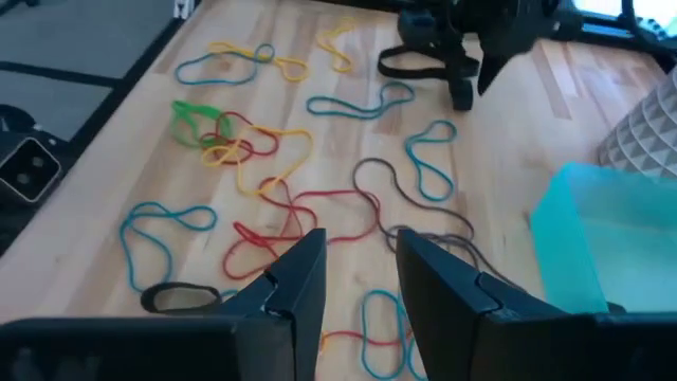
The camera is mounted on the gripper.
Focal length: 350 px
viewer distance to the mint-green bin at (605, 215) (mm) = 337
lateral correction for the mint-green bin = right
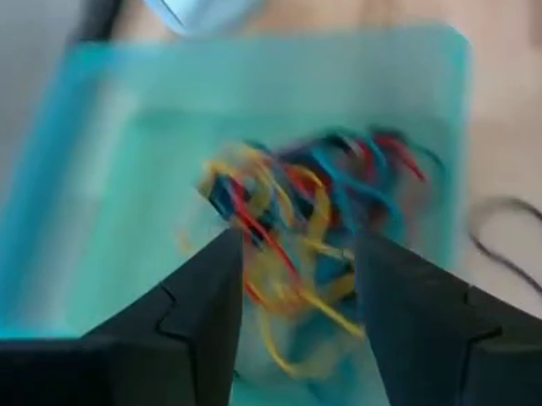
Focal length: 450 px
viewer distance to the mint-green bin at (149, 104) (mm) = 339
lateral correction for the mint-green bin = left
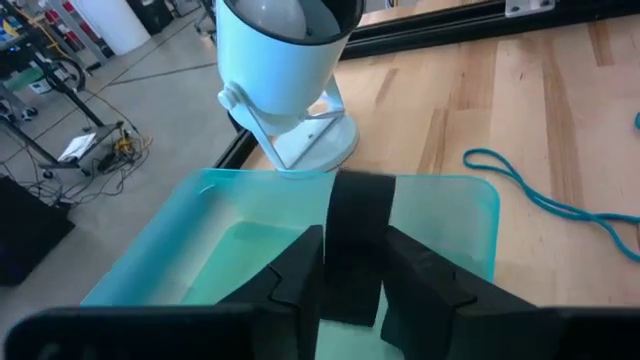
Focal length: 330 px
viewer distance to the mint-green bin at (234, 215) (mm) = 324
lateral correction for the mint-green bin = left
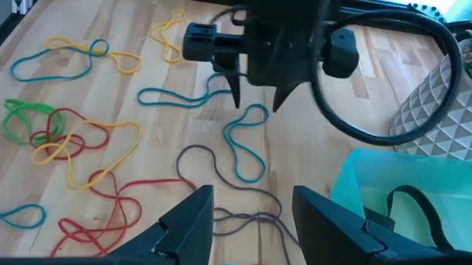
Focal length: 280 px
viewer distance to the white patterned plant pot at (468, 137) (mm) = 288
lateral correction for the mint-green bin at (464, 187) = right
